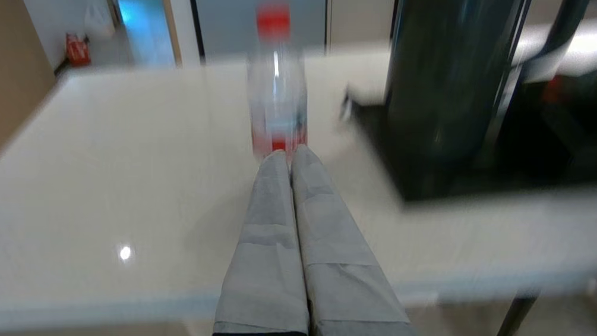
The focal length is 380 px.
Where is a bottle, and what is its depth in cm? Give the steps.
Position in the image: (275, 65)
Edge pixels: (248, 82), (305, 82)
Span in pixels = 305 − 248 = 57 px
Actual span ≈ 5.7 cm
Distance = focal length × actual span / span in pixels = 380 × 5.7 / 57 = 38.0 cm
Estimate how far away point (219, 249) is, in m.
0.406
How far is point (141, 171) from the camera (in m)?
0.522
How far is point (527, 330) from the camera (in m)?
1.189
